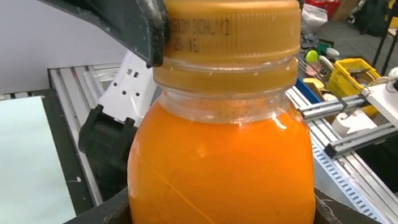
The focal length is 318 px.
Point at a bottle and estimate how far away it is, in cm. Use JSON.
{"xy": [220, 191], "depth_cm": 8.1}
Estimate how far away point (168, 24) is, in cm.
7.3
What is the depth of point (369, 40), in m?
3.410
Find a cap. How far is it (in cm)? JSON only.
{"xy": [232, 32], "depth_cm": 7.3}
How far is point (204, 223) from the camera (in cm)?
8.3
